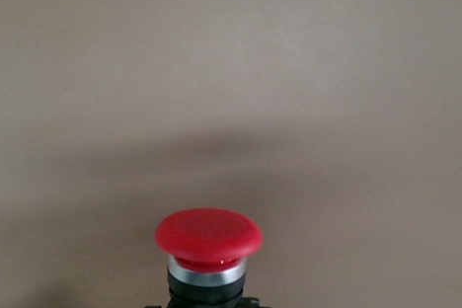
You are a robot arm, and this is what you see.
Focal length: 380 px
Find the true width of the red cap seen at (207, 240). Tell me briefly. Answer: Looks like 3.7 centimeters.
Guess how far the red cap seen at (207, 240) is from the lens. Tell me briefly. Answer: Close to 13.1 centimeters.
